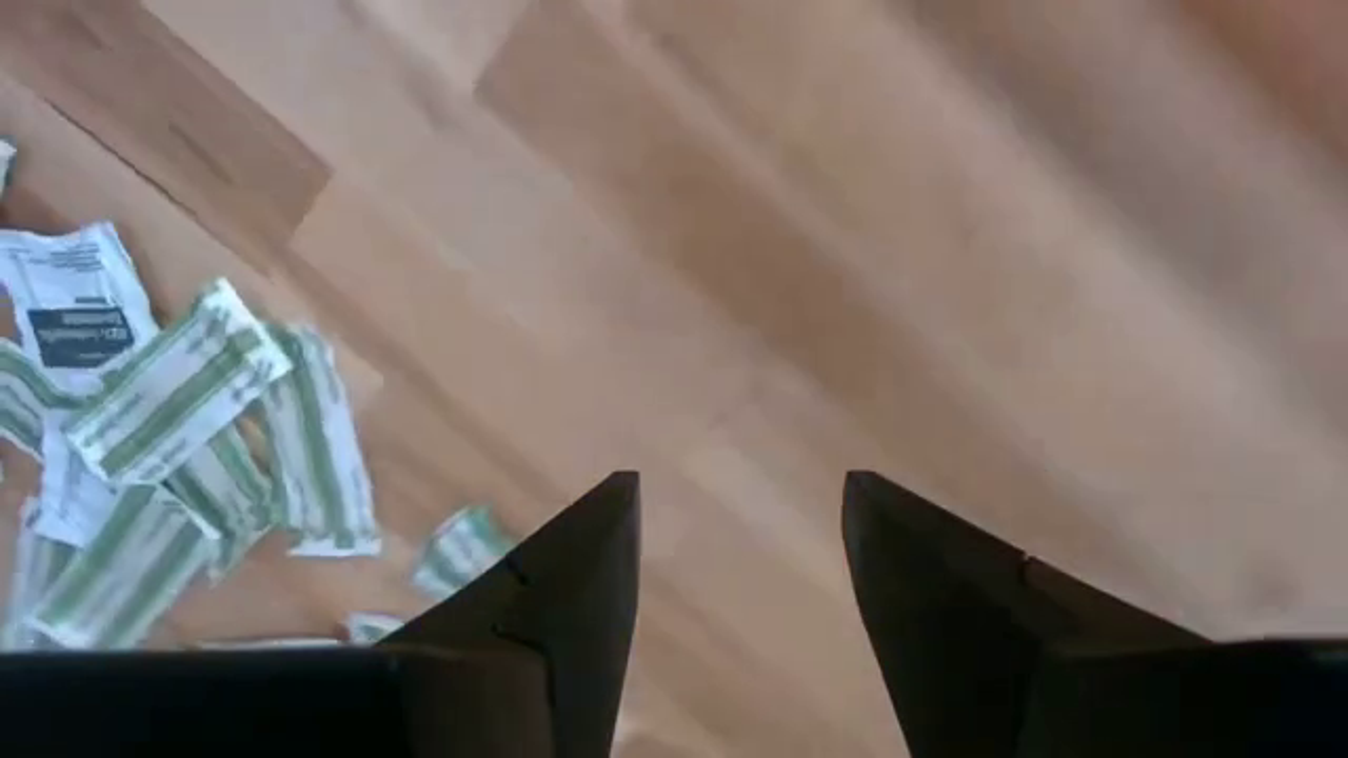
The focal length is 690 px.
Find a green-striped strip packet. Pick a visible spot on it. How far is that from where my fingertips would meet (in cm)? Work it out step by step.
Where the fingertips would meet: pixel (751, 496), depth ≈ 10.9 cm
Green-striped strip packet: pixel (184, 386), depth ≈ 22.1 cm
Ahead = object depth − fingertip depth = 22.1 − 10.9 = 11.2 cm
Right of the fingertips ≈ -17.5 cm
Down from the fingertips ≈ -1.6 cm
Distance = √(ahead² + right² + down²) = √(11.2² + (-17.5)² + (-1.6)²) = 20.8 cm
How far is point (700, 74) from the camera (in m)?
0.191
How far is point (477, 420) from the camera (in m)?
0.222
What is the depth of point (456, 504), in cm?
23.0
